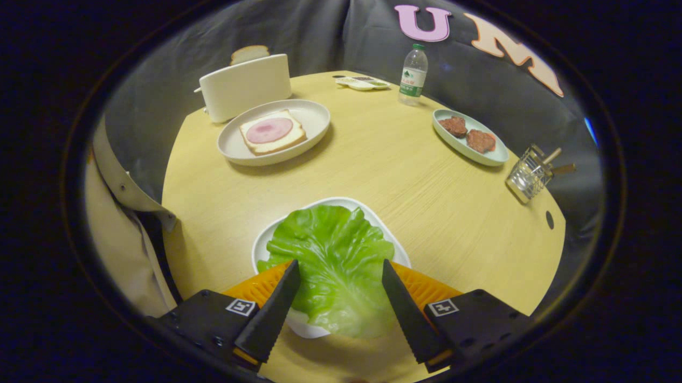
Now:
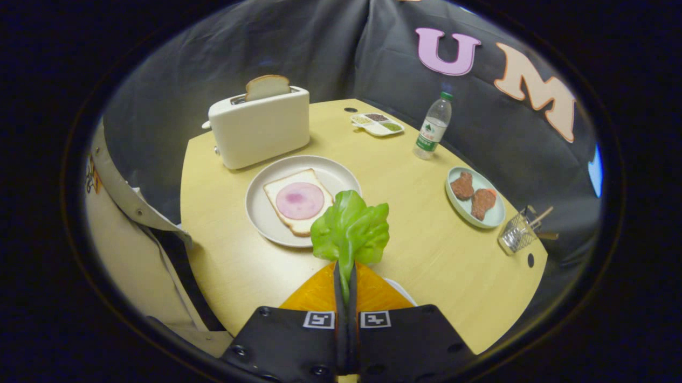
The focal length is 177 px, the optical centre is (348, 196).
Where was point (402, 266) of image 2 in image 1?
[378, 189]
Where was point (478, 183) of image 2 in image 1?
[471, 126]
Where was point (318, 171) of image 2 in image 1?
[293, 111]
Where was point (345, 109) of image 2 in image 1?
[333, 76]
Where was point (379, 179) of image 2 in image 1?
[357, 117]
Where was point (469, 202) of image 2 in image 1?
[464, 140]
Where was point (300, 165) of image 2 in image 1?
[277, 108]
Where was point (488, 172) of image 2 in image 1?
[487, 126]
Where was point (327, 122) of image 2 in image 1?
[313, 84]
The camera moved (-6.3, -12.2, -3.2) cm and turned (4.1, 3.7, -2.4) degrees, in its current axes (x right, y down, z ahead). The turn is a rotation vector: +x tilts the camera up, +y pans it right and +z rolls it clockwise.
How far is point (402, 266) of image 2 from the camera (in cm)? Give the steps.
In image 1: (378, 189)
Lens distortion: too large to triangulate
Depth ≈ 25.4 cm
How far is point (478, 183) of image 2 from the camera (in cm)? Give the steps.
In image 1: (471, 126)
Lens distortion: too large to triangulate
Depth ≈ 40.1 cm
